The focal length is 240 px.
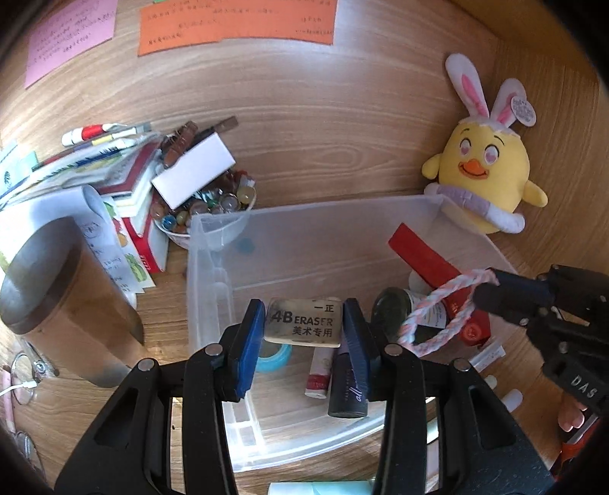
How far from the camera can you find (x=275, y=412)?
0.14 m

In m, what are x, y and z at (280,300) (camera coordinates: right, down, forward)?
(-0.013, 0.028, 0.123)

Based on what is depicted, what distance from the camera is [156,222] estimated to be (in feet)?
0.62

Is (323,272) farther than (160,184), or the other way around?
(323,272)

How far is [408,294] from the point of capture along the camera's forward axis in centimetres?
14.9

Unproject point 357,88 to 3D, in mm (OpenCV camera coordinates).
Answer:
(64, -194, 235)

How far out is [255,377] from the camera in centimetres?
15.4

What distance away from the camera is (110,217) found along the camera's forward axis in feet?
0.45

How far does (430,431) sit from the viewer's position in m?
0.11

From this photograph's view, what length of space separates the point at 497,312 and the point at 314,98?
268mm

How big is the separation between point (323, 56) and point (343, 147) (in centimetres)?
12.5

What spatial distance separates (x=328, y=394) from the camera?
0.15 meters

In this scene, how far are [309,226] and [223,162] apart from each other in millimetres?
93

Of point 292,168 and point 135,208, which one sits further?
point 292,168

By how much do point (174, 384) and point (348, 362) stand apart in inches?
4.39

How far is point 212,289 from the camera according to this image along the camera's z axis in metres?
0.17

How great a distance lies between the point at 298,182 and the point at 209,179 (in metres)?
0.14

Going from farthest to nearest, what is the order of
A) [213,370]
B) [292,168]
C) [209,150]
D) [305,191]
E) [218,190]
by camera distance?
[305,191] → [292,168] → [218,190] → [209,150] → [213,370]

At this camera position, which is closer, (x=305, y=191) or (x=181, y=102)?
(x=181, y=102)

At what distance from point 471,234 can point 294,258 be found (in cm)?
18.4

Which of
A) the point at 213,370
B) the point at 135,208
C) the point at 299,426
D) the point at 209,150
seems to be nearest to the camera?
the point at 213,370

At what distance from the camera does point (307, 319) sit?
0.378 ft

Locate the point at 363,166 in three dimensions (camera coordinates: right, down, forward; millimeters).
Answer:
(84, -117, 318)
